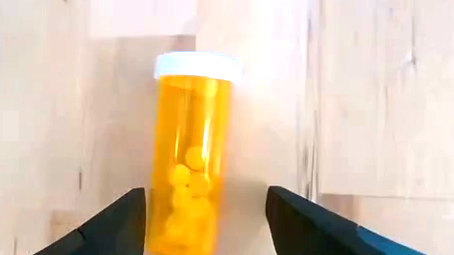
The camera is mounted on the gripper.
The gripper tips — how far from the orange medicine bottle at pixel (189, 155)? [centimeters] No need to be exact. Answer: 2 centimeters
